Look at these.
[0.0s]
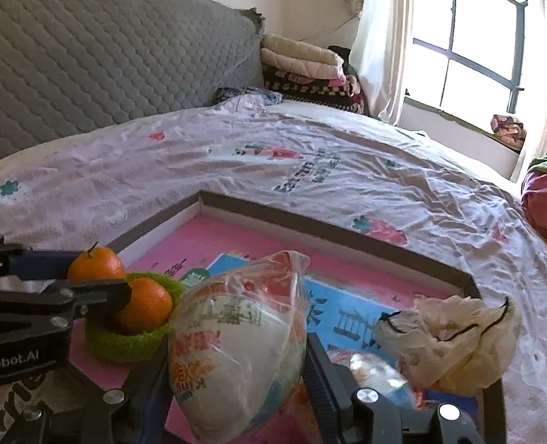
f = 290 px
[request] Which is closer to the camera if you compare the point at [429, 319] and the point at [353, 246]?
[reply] Looks like the point at [429, 319].
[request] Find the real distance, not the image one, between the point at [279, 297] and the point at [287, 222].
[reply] ~20.1 centimetres
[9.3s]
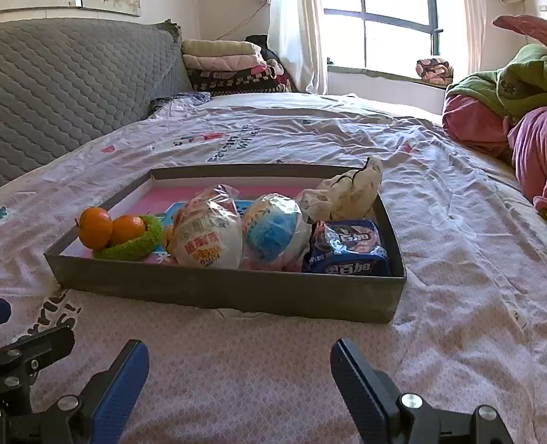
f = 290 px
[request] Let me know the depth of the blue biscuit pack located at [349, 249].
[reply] 20.3 centimetres.
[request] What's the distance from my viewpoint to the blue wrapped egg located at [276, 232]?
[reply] I'd estimate 19.7 centimetres.
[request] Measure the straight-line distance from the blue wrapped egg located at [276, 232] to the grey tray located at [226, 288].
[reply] roughly 5.1 centimetres
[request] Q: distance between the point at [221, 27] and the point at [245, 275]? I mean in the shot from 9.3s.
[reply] Just about 292.4 centimetres.
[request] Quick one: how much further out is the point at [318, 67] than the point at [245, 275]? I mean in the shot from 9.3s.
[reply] The point at [318, 67] is 217.3 centimetres farther back.
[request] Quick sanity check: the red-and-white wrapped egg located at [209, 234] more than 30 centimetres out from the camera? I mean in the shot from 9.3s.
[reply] No
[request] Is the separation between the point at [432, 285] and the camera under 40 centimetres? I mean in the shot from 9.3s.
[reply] Yes
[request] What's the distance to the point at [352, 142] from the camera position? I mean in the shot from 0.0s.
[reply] Approximately 73.2 centimetres.
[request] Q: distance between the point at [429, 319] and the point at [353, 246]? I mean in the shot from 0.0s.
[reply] 11.2 centimetres or so.
